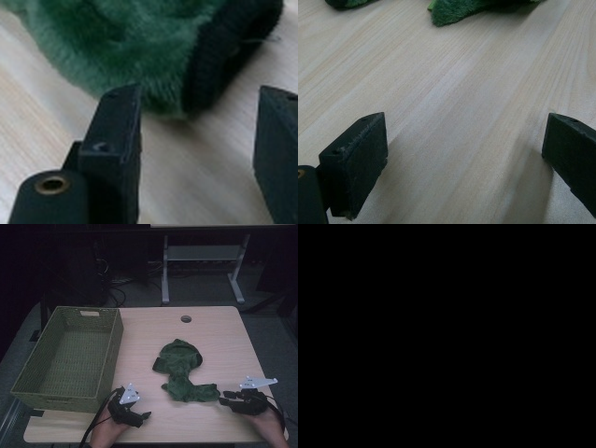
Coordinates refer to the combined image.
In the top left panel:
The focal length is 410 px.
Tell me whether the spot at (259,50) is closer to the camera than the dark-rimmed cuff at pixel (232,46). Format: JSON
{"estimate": false}

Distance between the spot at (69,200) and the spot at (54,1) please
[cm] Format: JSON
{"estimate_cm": 9.0}

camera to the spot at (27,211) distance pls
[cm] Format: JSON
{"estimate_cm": 6.2}

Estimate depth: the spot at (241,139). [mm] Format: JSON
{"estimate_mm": 125}

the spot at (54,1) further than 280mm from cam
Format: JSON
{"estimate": false}

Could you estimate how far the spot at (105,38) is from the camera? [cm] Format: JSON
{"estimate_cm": 12.0}

